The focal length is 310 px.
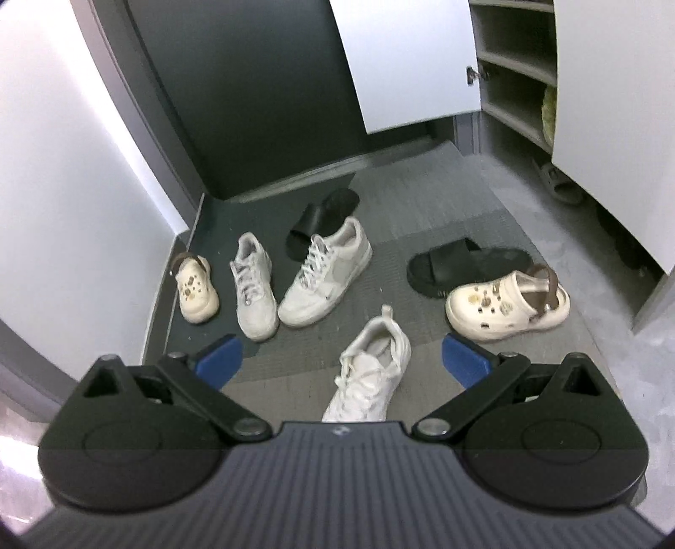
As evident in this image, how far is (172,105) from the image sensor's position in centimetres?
84.9

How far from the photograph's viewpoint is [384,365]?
51.1 cm

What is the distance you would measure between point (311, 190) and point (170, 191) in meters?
0.472

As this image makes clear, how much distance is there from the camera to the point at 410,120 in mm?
859

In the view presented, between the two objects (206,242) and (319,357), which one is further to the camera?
(206,242)

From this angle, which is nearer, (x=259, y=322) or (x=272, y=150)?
(x=259, y=322)

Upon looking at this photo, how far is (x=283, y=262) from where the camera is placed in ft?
2.780

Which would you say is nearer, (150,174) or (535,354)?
(535,354)

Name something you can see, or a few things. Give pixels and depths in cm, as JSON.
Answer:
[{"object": "small cream clog", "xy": [194, 292], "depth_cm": 75.0}, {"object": "black slide", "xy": [460, 268], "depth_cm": 61.7}, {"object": "white sneaker", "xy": [371, 372], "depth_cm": 44.6}]

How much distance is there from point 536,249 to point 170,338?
0.972 metres

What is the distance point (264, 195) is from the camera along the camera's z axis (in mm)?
1110

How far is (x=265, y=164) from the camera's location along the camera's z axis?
1084 mm

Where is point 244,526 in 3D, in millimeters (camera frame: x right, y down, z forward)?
(-14, 38, 32)

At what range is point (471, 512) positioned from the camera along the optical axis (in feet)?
0.111

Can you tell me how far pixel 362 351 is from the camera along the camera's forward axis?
47.5cm

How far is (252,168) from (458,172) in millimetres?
716

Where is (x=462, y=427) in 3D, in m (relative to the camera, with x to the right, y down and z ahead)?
(0.026, 0.035, 0.057)

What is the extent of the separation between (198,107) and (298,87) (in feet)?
1.125
